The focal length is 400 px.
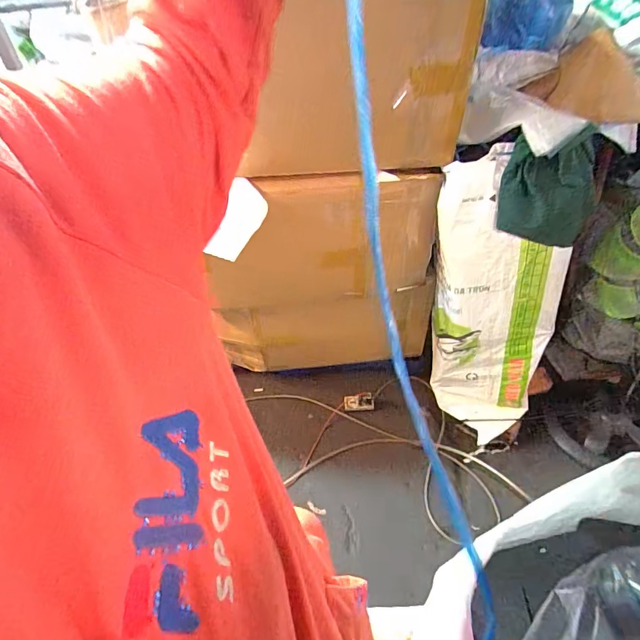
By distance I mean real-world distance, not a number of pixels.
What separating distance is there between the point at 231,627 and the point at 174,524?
4.7 cm

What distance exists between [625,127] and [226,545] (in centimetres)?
158.1

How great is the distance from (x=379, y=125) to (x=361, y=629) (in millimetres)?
958

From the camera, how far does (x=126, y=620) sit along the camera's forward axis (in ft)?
0.435

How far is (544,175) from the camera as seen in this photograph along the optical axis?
939 mm

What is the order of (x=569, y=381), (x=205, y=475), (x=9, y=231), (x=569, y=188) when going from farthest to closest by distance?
(x=569, y=381)
(x=569, y=188)
(x=205, y=475)
(x=9, y=231)

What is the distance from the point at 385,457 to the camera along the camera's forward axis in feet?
4.454

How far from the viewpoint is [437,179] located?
0.996 meters

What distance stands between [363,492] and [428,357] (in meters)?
0.527

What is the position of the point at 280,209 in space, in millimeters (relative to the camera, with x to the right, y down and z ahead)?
(-105, -294, 1067)

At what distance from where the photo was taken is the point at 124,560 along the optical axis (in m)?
0.139

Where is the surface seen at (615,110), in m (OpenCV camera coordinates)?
(0.834, -0.592, 1.134)

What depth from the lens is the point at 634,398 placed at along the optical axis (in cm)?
146.0

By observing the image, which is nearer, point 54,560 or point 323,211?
point 54,560

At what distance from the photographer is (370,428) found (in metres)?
1.422

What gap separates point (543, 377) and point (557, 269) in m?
0.741

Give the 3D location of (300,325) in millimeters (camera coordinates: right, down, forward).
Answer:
(-67, 19, 1400)

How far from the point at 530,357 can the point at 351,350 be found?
1.956 ft

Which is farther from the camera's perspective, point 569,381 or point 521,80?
point 569,381

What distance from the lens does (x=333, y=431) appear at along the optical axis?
4.668 feet

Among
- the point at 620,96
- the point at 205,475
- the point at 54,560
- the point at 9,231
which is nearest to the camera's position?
the point at 54,560

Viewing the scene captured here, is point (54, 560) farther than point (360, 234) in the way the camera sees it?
No

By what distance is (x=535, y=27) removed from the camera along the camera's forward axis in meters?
1.280
